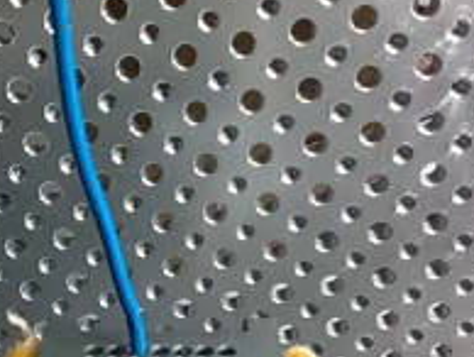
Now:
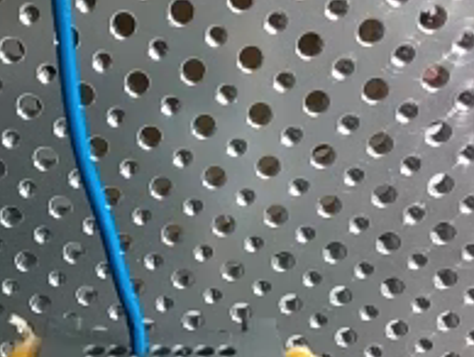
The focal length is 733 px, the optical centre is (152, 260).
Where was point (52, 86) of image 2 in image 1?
[43, 70]
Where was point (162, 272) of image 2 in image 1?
[153, 260]
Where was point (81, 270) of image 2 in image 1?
[72, 257]
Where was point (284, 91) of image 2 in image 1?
[277, 78]
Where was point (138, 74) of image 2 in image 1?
[129, 59]
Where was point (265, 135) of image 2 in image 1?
[257, 122]
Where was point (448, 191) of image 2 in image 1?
[440, 181]
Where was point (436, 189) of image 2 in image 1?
[428, 179]
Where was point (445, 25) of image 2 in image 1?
[439, 13]
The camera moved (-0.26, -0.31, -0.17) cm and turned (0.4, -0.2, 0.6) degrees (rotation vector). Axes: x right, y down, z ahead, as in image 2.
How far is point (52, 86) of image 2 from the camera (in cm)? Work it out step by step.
In image 1: (43, 70)
Lens distortion: small
Corrected for the turn = (43, 70) rotated by (-0.4, 0.2, -0.6) degrees = (44, 77)
Parallax in y = 77 - 86 = -9 px, too small to triangulate
Depth ≈ 26.1 cm
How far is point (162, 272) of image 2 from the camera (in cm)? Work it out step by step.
In image 1: (153, 260)
Lens distortion: small
Corrected for the turn = (153, 260) rotated by (-0.4, 0.2, -0.6) degrees = (156, 265)
Parallax in y = 265 - 272 = -7 px, too small to triangulate
Depth ≈ 29.3 cm
